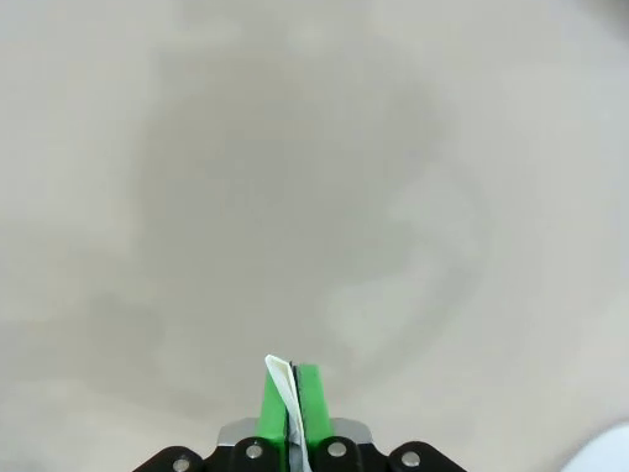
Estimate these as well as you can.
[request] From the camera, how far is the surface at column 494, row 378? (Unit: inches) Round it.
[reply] 10 inches
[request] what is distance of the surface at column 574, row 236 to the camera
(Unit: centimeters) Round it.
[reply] 23 centimeters
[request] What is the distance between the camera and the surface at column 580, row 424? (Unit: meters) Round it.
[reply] 0.30 meters
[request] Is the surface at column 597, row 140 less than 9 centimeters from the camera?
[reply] no
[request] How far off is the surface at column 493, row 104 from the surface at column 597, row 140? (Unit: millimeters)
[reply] 72 millimeters
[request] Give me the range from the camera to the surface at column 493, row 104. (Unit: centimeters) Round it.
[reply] 20 centimeters
